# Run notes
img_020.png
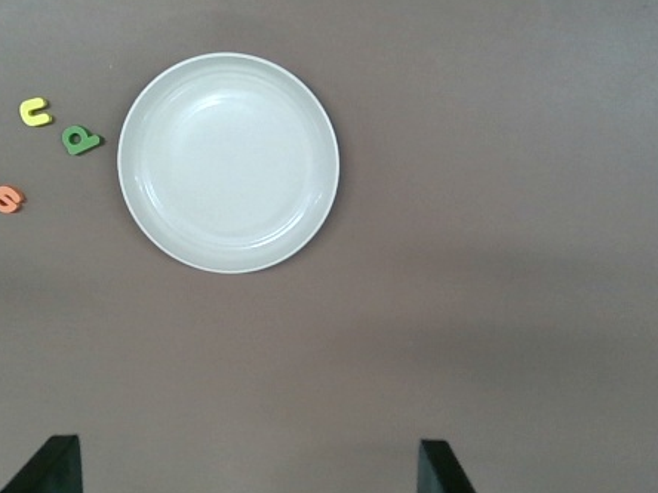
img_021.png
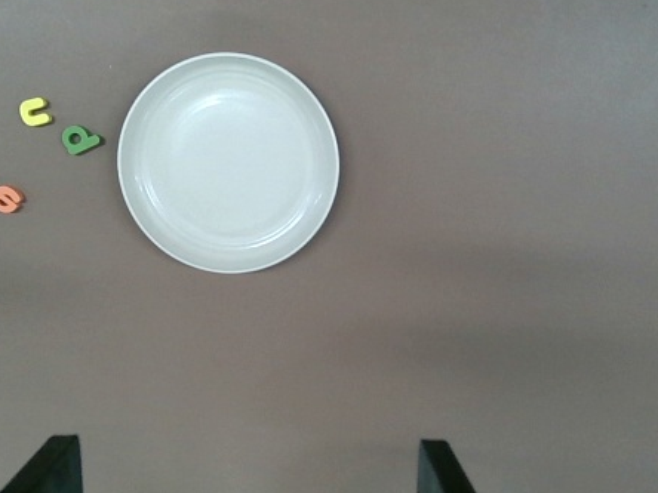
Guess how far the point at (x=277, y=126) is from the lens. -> 0.523 metres
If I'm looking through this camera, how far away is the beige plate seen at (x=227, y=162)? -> 0.528 metres
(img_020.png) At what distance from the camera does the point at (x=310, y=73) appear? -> 0.518 metres
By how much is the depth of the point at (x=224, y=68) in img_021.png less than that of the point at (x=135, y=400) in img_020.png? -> 0.083 metres
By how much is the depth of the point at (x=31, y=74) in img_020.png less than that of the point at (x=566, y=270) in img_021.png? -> 0.077 metres
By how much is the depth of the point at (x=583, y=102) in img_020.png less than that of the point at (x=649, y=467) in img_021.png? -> 0.096 metres
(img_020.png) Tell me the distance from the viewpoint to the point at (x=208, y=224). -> 0.540 metres
